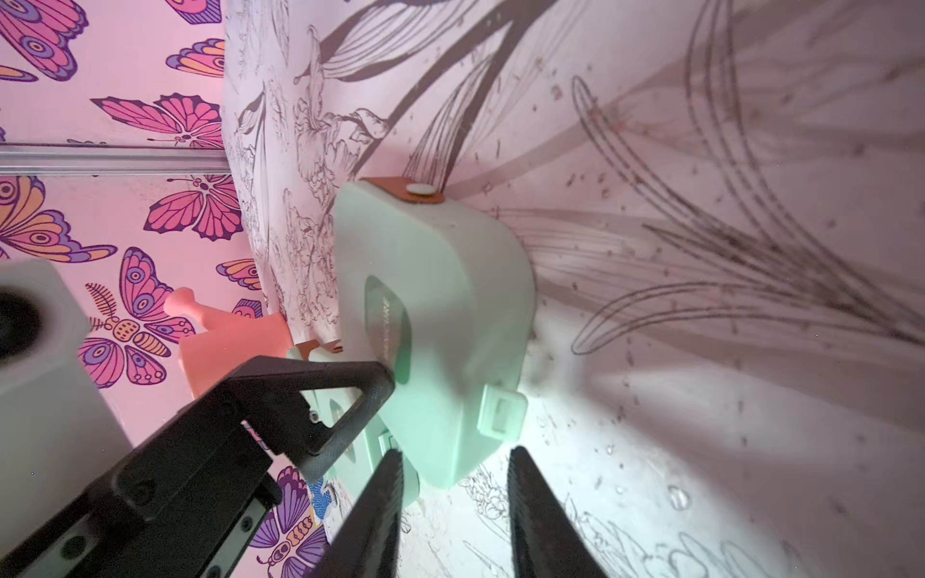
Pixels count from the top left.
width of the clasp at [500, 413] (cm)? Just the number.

1.5

